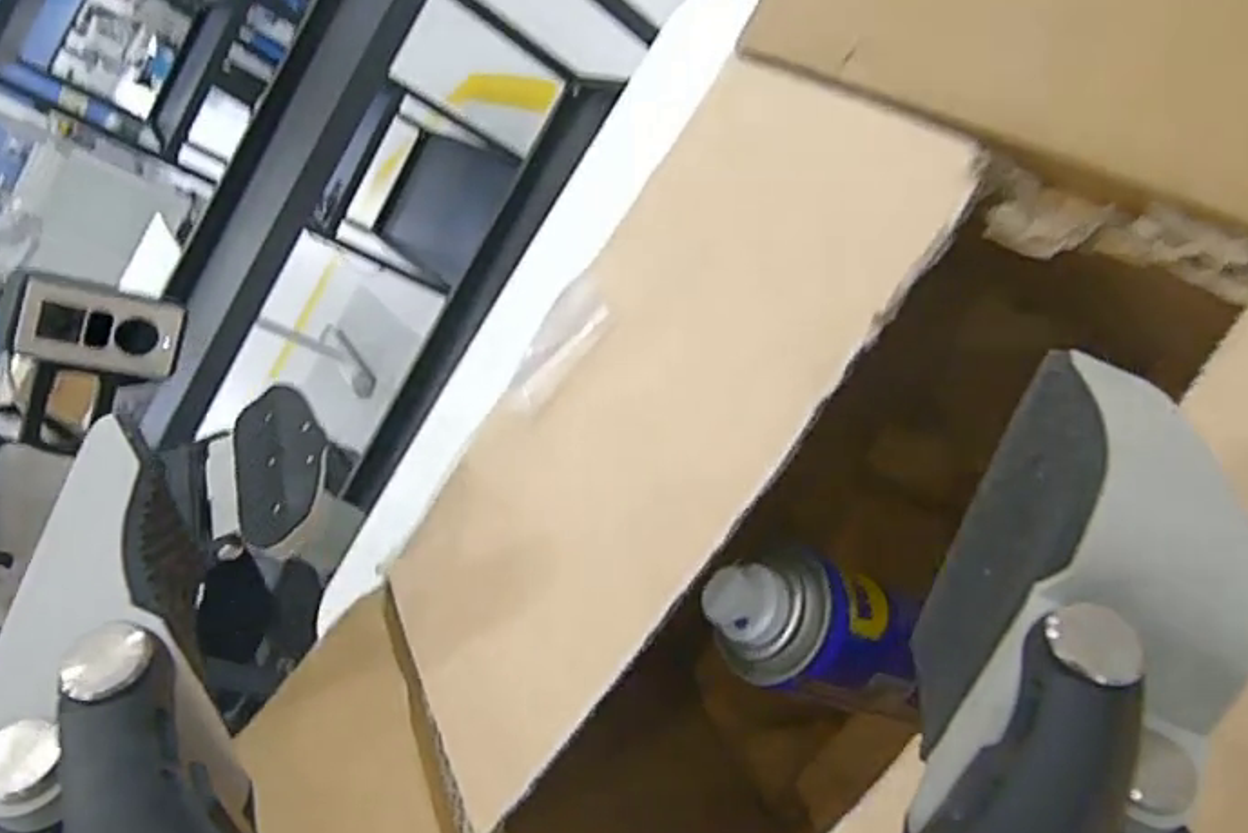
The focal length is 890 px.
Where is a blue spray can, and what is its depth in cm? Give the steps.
Pixel: (797, 623)
Edge pixels: (797, 695), (825, 560)
Size in the image = √((825 - 797)² + (695 - 560)²) = 138 px
Physical size ≈ 3.9 cm
Depth = focal length × physical size / size in the image = 890 × 3.9 / 138 = 25.2 cm
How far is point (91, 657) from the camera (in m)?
0.077
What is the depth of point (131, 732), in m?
0.071
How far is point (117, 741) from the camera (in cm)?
7.0
